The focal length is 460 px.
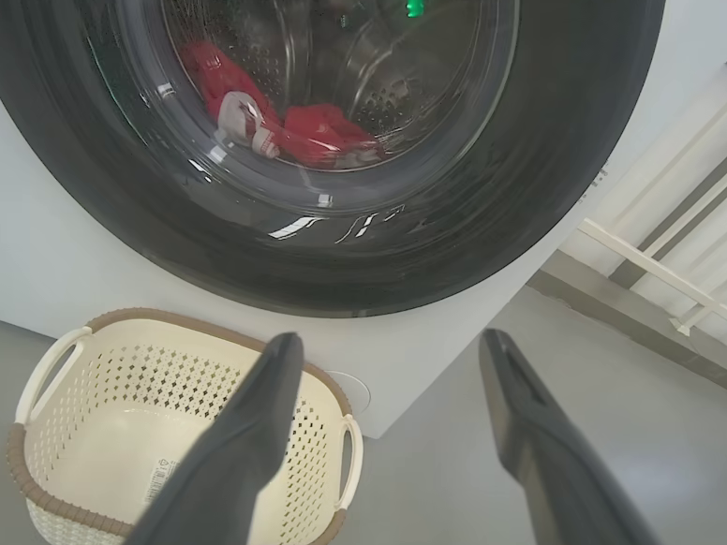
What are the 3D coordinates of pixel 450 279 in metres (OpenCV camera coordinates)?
(0.083, 0.008, 0.430)

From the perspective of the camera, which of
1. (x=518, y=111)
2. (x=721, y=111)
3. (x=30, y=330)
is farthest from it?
(x=721, y=111)

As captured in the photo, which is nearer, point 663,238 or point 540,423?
point 540,423

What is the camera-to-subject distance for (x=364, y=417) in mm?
636

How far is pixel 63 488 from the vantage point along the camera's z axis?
18.29 inches

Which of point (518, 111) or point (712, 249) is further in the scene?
point (712, 249)

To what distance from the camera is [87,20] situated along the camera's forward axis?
0.351 m

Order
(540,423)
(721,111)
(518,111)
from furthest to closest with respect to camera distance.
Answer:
(721,111) > (518,111) > (540,423)

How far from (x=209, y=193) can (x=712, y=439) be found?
162.4 cm

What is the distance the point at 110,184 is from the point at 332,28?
0.829 ft

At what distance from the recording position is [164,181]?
1.339 feet

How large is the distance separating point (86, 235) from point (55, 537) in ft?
0.913

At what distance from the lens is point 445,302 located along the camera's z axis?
51.3 centimetres

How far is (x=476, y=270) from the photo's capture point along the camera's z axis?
1.383 ft

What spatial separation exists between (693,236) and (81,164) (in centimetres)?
180.3

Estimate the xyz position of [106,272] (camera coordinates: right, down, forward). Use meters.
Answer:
(-0.274, 0.001, 0.500)

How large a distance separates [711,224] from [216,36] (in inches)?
66.65

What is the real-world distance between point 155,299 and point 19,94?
0.231 meters

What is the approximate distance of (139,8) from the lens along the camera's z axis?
38.1 cm

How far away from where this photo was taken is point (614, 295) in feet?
5.371

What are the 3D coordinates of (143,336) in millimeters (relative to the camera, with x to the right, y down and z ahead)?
(-244, 73, 516)

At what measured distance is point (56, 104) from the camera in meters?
0.369

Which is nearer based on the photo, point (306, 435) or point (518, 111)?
point (518, 111)
